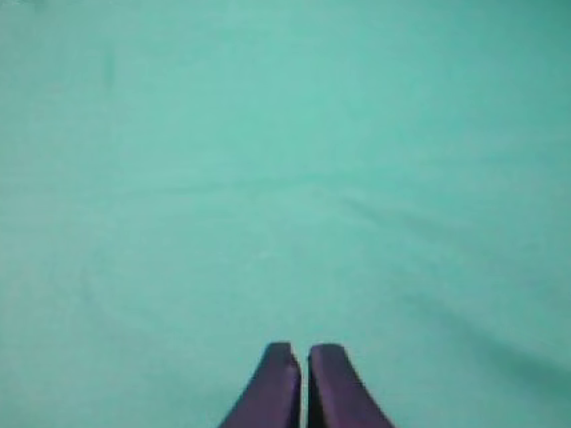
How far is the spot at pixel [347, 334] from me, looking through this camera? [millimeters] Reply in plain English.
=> Its depth is about 288 mm.
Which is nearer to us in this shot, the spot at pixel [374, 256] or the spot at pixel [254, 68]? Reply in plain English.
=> The spot at pixel [374, 256] is the nearer one.
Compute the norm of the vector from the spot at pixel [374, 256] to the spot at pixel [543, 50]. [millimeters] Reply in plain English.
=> Straight line: 228 mm.
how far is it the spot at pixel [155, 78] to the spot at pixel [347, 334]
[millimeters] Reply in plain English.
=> approx 280 mm
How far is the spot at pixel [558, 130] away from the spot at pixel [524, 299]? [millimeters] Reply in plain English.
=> That's roughly 134 mm.
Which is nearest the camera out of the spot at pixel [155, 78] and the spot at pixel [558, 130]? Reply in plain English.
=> That would be the spot at pixel [558, 130].
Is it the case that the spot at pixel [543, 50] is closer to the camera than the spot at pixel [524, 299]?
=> No
